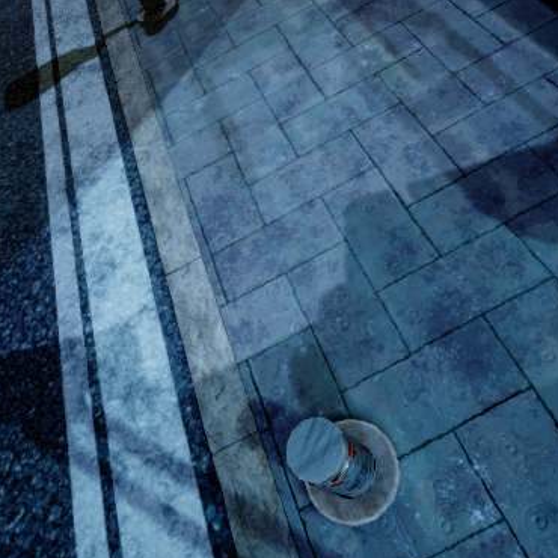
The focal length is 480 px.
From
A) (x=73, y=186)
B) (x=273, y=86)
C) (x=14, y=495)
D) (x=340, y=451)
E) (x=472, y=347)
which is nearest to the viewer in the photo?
(x=340, y=451)

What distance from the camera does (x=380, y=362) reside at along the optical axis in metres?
2.50

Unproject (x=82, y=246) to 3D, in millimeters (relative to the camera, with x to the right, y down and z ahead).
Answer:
(-1469, -252, 3806)

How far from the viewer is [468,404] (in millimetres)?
2242

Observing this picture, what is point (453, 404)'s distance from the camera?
7.44ft

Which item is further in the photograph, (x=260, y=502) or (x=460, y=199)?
(x=460, y=199)

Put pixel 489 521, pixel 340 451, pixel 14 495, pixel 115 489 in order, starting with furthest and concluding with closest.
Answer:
pixel 14 495, pixel 115 489, pixel 489 521, pixel 340 451

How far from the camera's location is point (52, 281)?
374 centimetres

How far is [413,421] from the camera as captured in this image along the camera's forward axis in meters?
2.30

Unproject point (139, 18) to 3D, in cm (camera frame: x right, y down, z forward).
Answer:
(-145, -274, 514)

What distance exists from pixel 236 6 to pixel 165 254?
2.85m

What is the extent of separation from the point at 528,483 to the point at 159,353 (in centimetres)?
215

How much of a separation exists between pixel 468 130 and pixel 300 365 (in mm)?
1841

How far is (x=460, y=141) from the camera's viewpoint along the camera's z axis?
9.76 feet

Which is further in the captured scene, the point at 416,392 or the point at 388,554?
the point at 416,392

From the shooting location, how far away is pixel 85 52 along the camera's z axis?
537 cm

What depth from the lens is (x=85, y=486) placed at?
282 centimetres

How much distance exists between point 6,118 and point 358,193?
408 centimetres

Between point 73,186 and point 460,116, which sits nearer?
point 460,116

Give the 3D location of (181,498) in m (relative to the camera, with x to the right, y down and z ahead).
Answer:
(-0.49, 1.13, 2.60)

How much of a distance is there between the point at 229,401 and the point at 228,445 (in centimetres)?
23

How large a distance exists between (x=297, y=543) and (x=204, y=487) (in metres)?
0.59

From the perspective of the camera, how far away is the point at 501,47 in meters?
3.23
